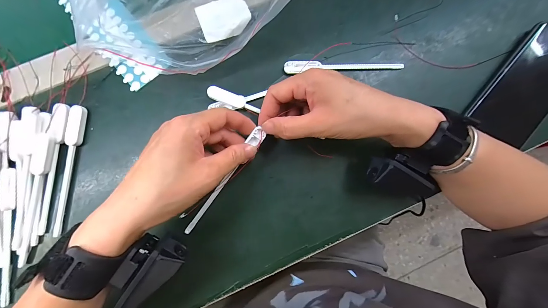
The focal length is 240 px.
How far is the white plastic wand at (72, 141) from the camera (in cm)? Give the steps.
Edges: (79, 105), (55, 236)
Physical size: about 14.9 cm
Apparent size = sqrt((79 - 55)^2 + (236 - 105)^2) = 133 px
Depth = focal length * physical size / apparent size = 240 * 14.9 / 133 = 26.9 cm
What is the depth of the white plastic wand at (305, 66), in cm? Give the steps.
Edges: (283, 67), (403, 67)
Physical size: about 14.6 cm
Apparent size = 403 - 283 = 120 px
Depth = focal length * physical size / apparent size = 240 * 14.6 / 120 = 29.2 cm
